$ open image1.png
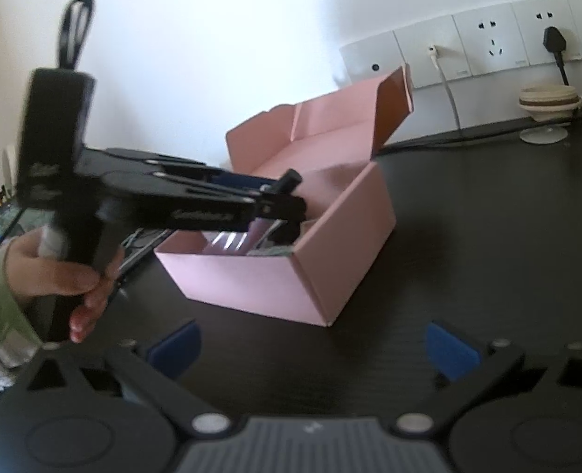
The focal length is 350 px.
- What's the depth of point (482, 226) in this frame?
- 223 mm
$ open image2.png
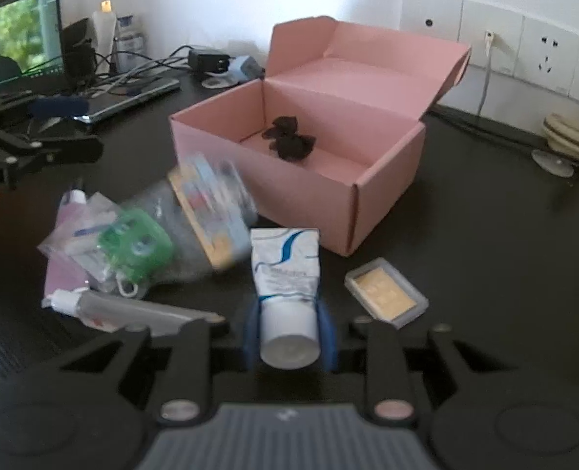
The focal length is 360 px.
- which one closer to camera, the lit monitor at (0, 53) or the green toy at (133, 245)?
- The green toy
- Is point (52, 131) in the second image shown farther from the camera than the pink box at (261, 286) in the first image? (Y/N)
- Y
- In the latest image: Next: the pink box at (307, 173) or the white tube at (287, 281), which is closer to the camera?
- The white tube
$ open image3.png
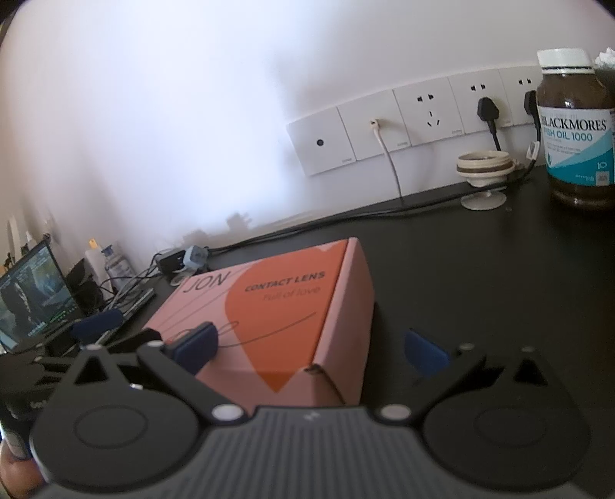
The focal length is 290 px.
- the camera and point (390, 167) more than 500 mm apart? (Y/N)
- N
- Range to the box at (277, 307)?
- 146 mm
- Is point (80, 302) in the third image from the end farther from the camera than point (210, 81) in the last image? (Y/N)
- N
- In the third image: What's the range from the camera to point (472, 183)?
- 324 mm
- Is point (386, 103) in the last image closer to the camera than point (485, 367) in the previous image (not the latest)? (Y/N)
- N
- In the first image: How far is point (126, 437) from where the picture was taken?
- 49 mm
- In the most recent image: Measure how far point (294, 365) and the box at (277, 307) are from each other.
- 44 mm
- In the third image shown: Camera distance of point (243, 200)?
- 493 mm
